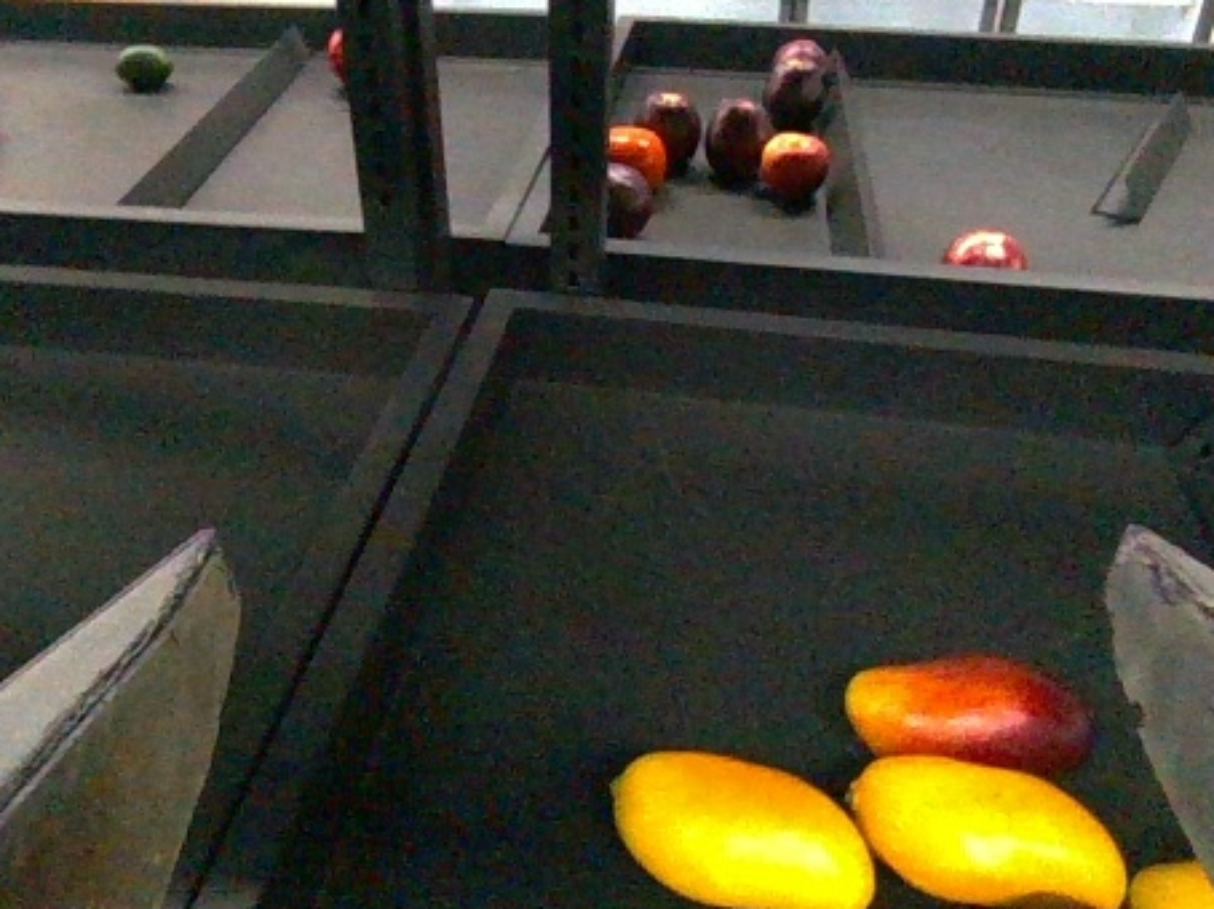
1. Is the right half of the image free of the mango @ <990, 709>?
no
2. In a left-right flipped copy of this picture, which side would the small yellow fruit @ <739, 835> be on relative to the mango, left or right?
right
